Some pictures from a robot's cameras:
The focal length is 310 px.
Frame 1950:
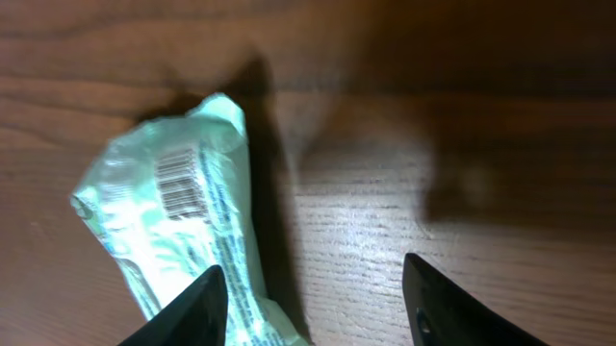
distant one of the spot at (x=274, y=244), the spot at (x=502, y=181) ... spot at (x=274, y=244)
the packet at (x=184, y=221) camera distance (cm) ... 9.9
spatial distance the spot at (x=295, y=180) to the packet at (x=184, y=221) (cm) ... 4.2
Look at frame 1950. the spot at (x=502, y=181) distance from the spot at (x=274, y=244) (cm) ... 8.8
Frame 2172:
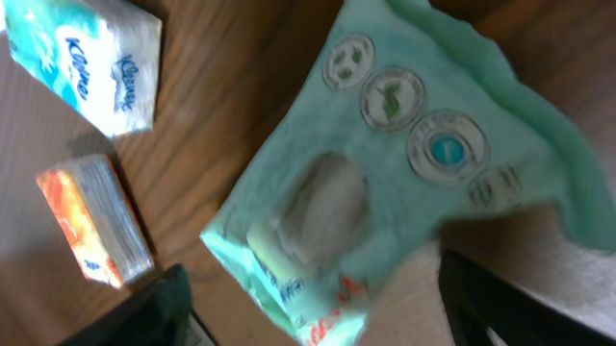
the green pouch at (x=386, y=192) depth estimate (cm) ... 6.9
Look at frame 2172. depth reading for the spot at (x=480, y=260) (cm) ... 9.7
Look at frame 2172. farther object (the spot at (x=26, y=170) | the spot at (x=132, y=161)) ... spot at (x=26, y=170)
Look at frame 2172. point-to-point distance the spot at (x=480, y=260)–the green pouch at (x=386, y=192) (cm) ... 5.2
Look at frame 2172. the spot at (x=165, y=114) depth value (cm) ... 15.2
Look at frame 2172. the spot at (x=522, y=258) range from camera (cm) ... 9.1
